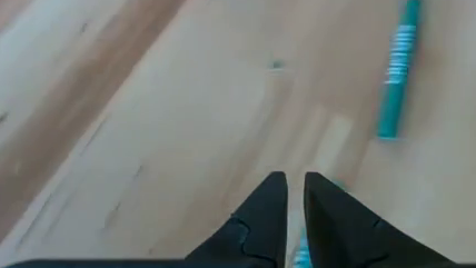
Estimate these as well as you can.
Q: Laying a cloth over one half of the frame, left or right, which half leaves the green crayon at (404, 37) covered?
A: right
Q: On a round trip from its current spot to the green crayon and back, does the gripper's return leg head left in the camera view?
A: yes
